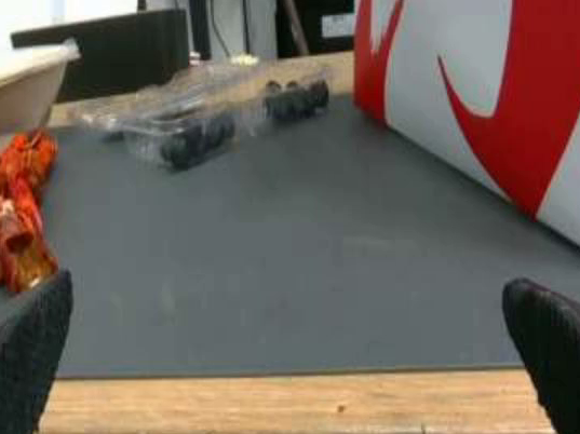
How far away from the viewer does point (409,370) sit?
A. 288 mm B. 199 mm
B
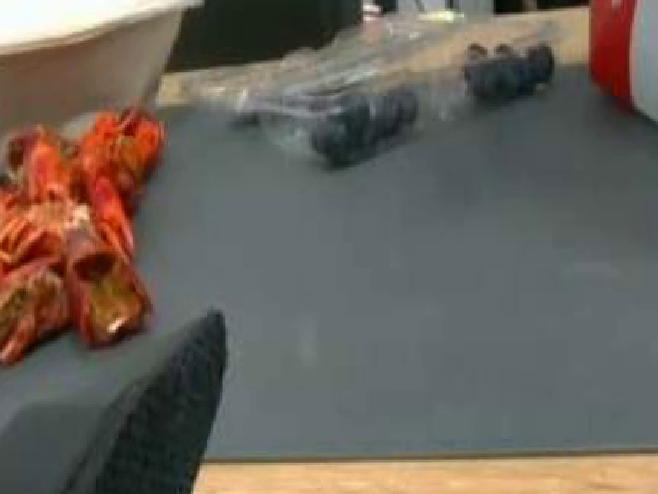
How far away from the viewer does point (199,493) sit?
A. 101 mm B. 209 mm C. 49 mm
B
